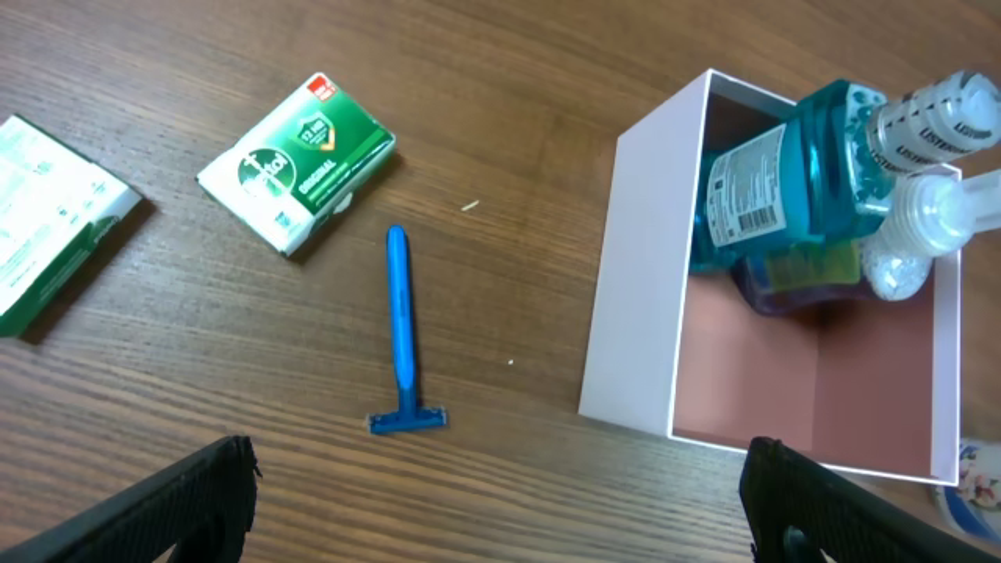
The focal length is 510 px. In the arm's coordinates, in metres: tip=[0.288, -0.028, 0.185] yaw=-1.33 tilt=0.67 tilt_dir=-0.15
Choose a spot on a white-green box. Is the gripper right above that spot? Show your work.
White-green box: pixel (46, 219)
Spot straight below the gripper: (398, 396)
Offset right in the image ≈ -0.161 m
Offset up in the image ≈ 0.080 m
Image right, in the arm's axes = (cos(yaw), sin(yaw)) = (cos(-1.33), sin(-1.33)) = (0.238, -0.971)
Image up, in the arm's axes = (-sin(yaw), cos(yaw)) = (0.971, 0.238)
Move = offset right × image right + offset up × image up = -0.161 × (0.238, -0.971) + 0.080 × (0.971, 0.238) = (0.039, 0.175) m
Target = tip + move = (0.288, -0.028) + (0.039, 0.175) = (0.327, 0.147) m
Distance to move = √(0.039² + 0.175²) = 0.179 m
Lined up (within 0.02 m)? 0.179 ≥ 0.02, so no
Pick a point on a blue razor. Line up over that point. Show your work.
Blue razor: pixel (404, 332)
Spot straight below the gripper: (398, 396)
Offset right in the image ≈ 0.001 m
Offset up in the image ≈ 0.034 m
Image right, in the arm's axes = (cos(yaw), sin(yaw)) = (cos(-1.33), sin(-1.33)) = (0.238, -0.971)
Image up, in the arm's axes = (-sin(yaw), cos(yaw)) = (0.971, 0.238)
Move = offset right × image right + offset up × image up = 0.001 × (0.238, -0.971) + 0.034 × (0.971, 0.238) = (0.033, 0.007) m
Target = tip + move = (0.288, -0.028) + (0.033, 0.007) = (0.321, -0.021) m
Distance to move = √(0.033² + 0.007²) = 0.034 m
Lined up already (within 0.02 m)? 0.034 ≥ 0.02, so no
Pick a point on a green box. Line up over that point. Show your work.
Green box: pixel (297, 164)
Spot straight below the gripper: (398, 396)
Offset right in the image ≈ -0.058 m
Offset up in the image ≈ 0.117 m
Image right, in the arm's axes = (cos(yaw), sin(yaw)) = (cos(-1.33), sin(-1.33)) = (0.238, -0.971)
Image up, in the arm's axes = (-sin(yaw), cos(yaw)) = (0.971, 0.238)
Move = offset right × image right + offset up × image up = -0.058 × (0.238, -0.971) + 0.117 × (0.971, 0.238) = (0.100, 0.084) m
Target = tip + move = (0.288, -0.028) + (0.100, 0.084) = (0.388, 0.056) m
Distance to move = √(0.100² + 0.084²) = 0.131 m
Lined up already (within 0.02 m)? 0.131 ≥ 0.02, so no
